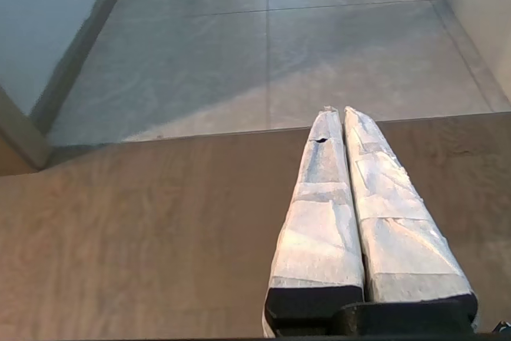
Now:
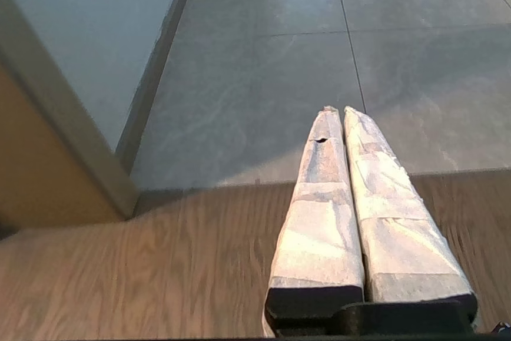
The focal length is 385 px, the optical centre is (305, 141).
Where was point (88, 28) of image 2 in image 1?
out of view
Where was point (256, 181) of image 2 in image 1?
[159, 136]
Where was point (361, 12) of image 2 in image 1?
out of view
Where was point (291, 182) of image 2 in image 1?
[188, 137]
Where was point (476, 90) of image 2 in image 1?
[372, 57]
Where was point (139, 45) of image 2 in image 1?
[63, 22]
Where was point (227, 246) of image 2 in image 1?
[123, 189]
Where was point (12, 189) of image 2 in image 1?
out of view
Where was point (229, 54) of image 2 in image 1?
[155, 32]
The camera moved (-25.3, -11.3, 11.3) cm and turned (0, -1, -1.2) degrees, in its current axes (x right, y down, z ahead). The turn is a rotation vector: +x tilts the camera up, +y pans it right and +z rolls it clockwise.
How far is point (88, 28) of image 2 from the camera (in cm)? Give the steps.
Same point in image 1: out of view, so can't triangulate
Estimated depth ≈ 80.8 cm
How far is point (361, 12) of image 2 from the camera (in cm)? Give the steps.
Same point in image 1: out of view, so can't triangulate
Estimated depth ≈ 139.4 cm
